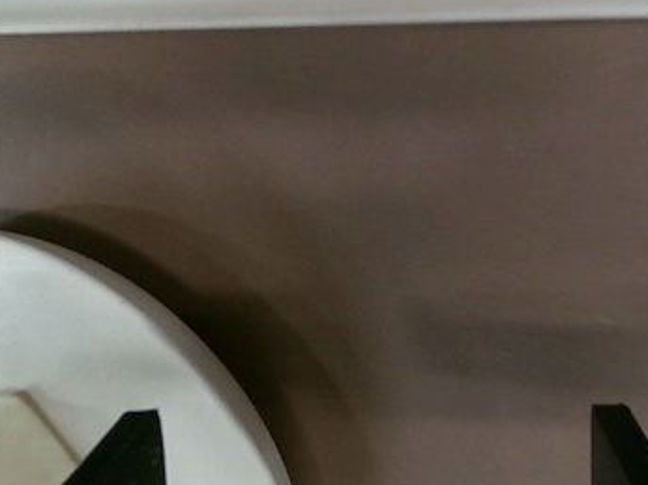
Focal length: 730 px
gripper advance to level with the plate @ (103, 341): 5.5 centimetres
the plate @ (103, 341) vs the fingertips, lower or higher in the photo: higher
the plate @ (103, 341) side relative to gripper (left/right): left
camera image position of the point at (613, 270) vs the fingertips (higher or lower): higher
